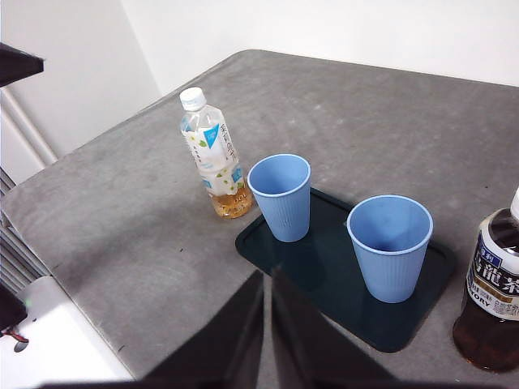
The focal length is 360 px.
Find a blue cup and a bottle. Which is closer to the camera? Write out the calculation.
Blue cup: pixel (390, 226), depth ≈ 42.4 cm
Bottle: pixel (204, 130), depth ≈ 47.3 cm
Compare the depths: 42.4 < 47.3
Answer: blue cup
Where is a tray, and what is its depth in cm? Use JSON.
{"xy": [319, 262], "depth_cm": 48.3}
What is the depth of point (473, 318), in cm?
33.7
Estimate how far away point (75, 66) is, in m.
1.365
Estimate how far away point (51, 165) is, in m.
0.823
